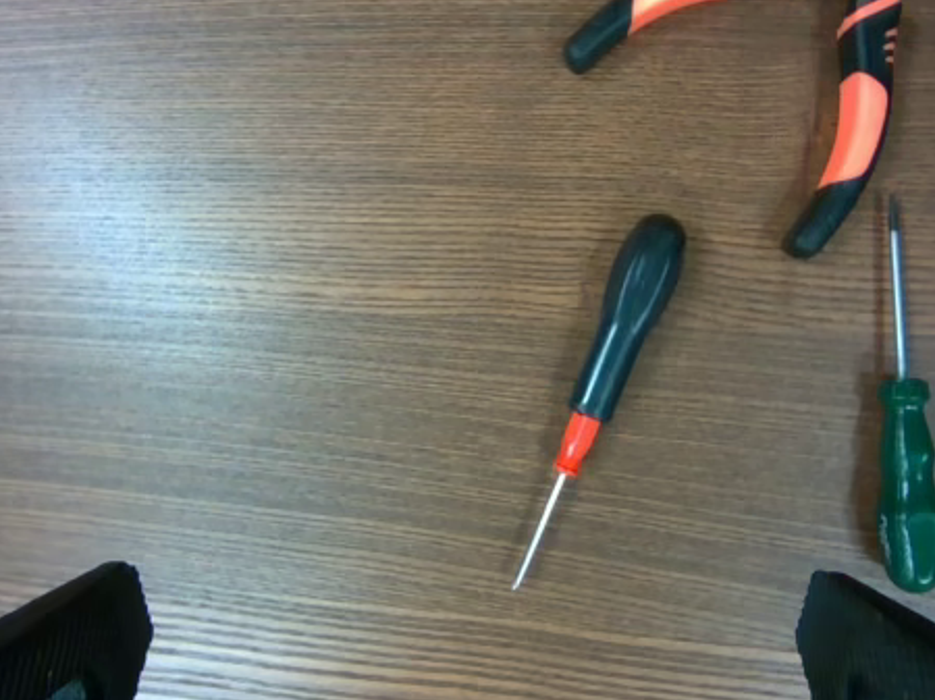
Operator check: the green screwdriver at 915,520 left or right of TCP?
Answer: right
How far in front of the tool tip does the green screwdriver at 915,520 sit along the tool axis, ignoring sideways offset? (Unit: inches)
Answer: 4.4 in
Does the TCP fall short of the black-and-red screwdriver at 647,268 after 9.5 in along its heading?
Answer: no
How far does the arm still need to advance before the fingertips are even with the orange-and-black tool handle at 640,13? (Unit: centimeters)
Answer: 19.7 cm
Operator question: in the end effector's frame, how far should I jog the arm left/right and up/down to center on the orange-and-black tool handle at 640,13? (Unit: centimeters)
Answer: right 5.9 cm, up 8.2 cm
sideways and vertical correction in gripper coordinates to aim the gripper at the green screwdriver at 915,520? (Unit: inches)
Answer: right 5.9 in, down 2.9 in
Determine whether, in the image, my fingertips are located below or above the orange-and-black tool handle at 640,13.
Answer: below
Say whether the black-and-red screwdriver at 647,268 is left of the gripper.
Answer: no
